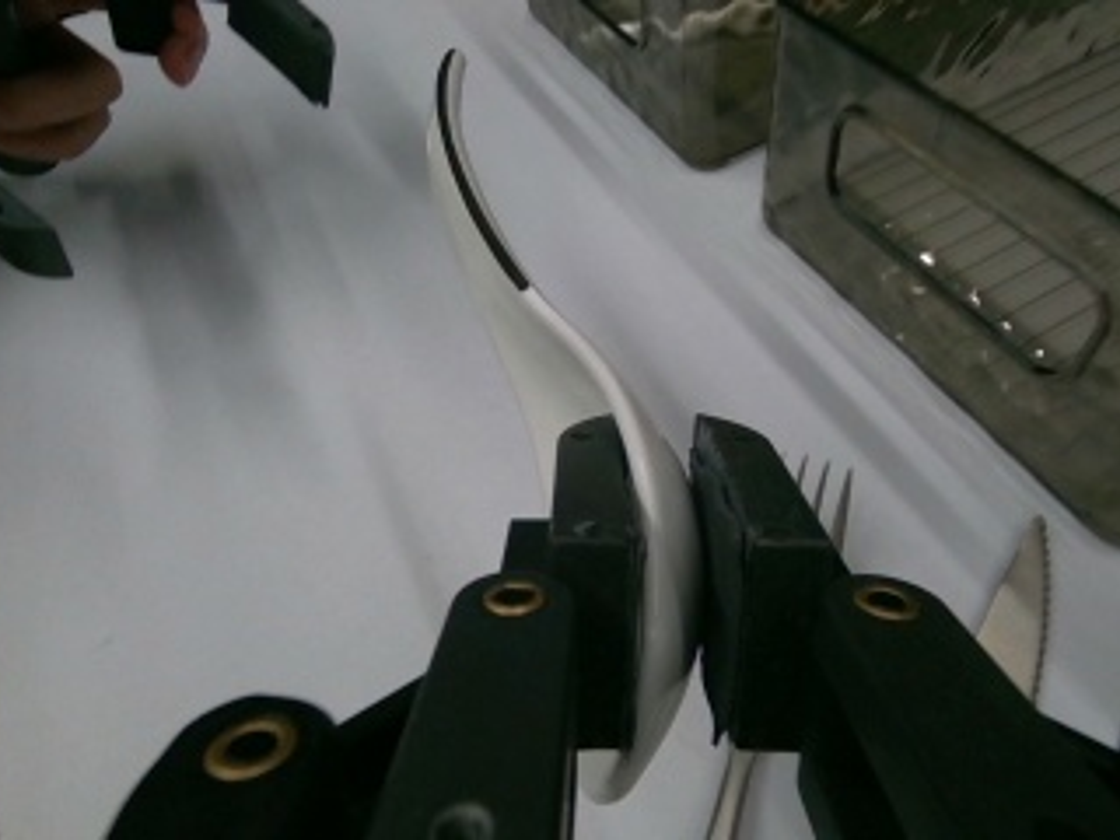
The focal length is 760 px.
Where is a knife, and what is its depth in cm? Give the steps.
Position in the image: (1016, 621)
Opposite edges: (992, 605), (1047, 611)
Size in pixels = √((1047 − 992)² + (611 − 605)²) = 55 px
Physical size ≈ 1.2 cm
Distance from the camera = focal length × physical size ÷ size in pixels = 760 × 1.2 ÷ 55 = 16.6 cm
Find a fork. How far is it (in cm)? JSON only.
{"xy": [743, 782], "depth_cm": 16.2}
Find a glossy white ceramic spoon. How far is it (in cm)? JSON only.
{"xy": [561, 376], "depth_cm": 10.0}
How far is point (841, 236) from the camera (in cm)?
21.9
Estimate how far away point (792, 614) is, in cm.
7.0
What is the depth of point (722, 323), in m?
0.234
